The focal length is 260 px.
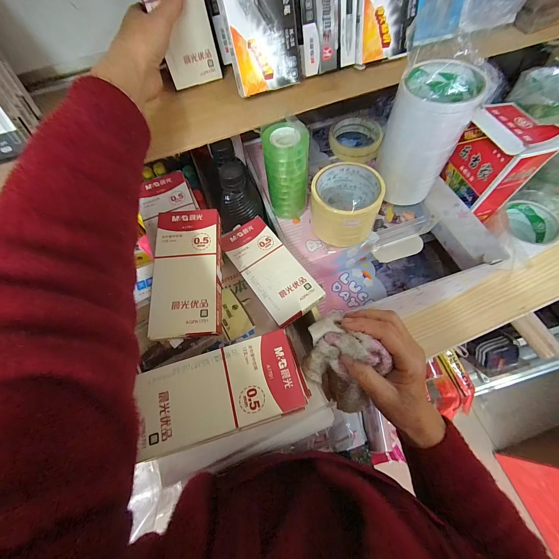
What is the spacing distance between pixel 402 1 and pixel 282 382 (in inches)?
18.52

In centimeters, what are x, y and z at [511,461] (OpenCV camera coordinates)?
(97.5, 76.7, 110.7)

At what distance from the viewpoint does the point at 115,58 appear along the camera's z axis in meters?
0.257

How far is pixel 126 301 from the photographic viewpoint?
203mm

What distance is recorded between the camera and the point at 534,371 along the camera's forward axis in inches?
28.72

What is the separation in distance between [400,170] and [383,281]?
0.162 m

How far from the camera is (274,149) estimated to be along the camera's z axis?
30.9 cm

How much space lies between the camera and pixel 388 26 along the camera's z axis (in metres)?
0.339

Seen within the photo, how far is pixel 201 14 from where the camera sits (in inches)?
12.60

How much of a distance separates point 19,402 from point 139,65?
31.3 cm

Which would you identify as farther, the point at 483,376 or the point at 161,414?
the point at 483,376

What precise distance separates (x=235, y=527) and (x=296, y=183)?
0.346 metres

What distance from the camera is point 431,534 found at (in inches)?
8.48

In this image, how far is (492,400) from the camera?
1.232 metres

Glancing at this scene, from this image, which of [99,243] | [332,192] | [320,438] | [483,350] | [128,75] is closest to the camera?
[99,243]

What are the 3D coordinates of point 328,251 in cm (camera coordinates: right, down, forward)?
(6.9, -4.0, 36.6)

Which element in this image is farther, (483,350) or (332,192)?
(483,350)

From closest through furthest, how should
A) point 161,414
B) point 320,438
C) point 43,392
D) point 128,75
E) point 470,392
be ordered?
point 43,392, point 161,414, point 128,75, point 320,438, point 470,392

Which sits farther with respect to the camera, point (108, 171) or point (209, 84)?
point (209, 84)

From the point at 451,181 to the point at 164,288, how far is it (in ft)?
1.481

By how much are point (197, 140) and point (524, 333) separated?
0.843m

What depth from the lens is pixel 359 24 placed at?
333mm

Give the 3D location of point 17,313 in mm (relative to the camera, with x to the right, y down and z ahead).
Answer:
(-139, 18, 139)
